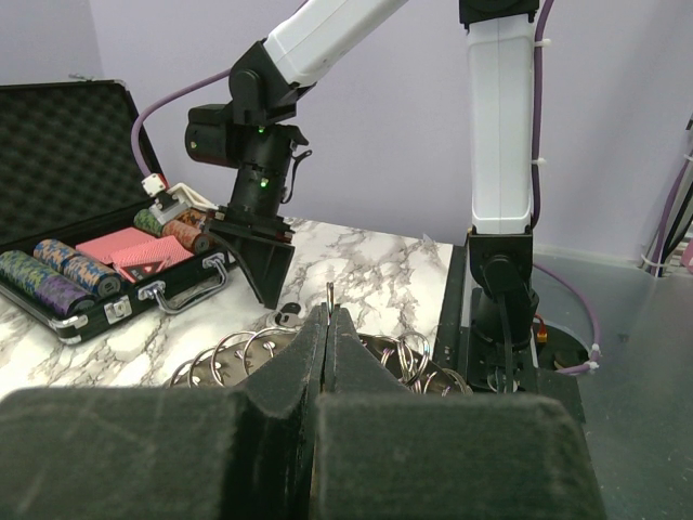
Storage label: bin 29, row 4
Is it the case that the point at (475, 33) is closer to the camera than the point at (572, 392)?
Yep.
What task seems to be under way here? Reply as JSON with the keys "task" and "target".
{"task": "reaching for or handling rings with the gripper", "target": "metal rings"}
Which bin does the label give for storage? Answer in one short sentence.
The label gives bin 29.
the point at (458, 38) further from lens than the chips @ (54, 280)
Yep.
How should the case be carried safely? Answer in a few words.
Close and latch it, then use the handle.
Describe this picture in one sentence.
A dark gripper points toward some metal rings on a marble-patterned surface, with a black and white robot arm and an open case of poker chips and cards beyond.
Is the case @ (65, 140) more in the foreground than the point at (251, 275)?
Nope.
